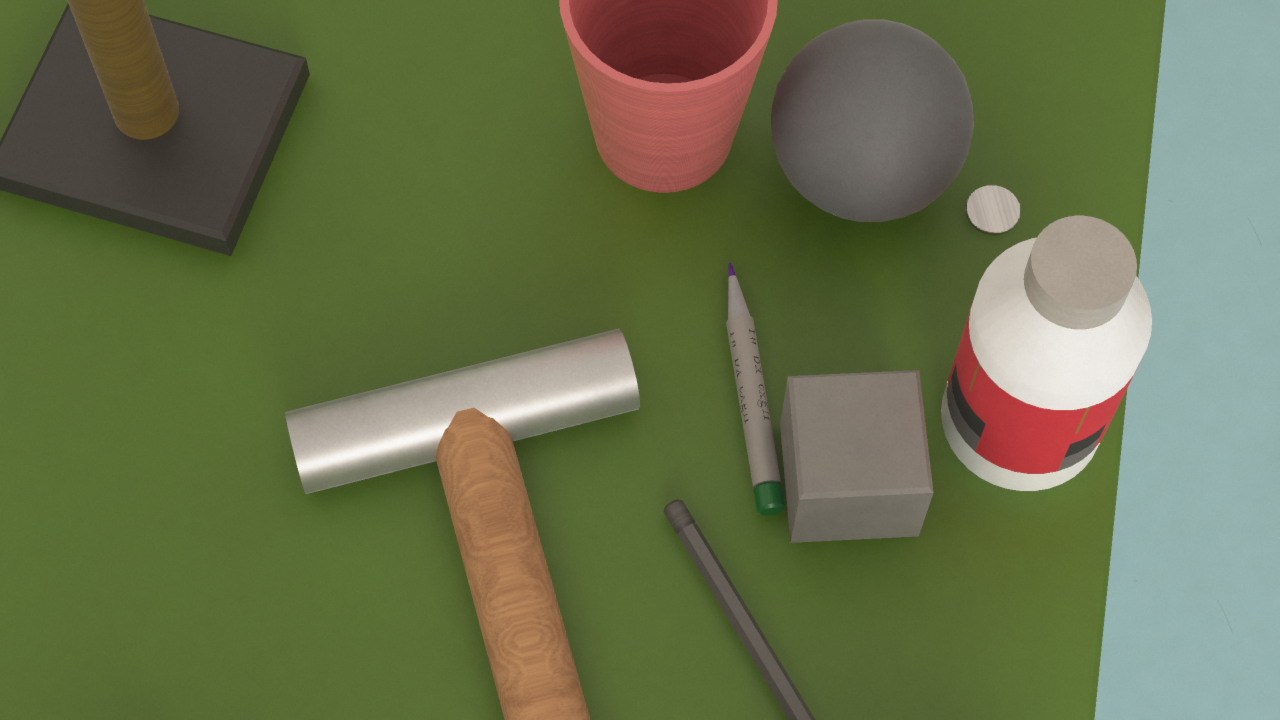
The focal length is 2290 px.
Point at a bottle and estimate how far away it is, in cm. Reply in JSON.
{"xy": [1046, 355], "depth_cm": 66.4}
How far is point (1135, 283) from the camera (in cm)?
67.6
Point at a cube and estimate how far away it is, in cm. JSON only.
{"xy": [855, 456], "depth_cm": 70.0}
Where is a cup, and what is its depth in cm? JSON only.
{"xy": [666, 48], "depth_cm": 78.8}
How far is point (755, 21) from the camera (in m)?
0.738
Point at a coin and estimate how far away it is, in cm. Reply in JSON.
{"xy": [993, 210], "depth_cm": 78.0}
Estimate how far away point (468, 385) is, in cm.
72.5
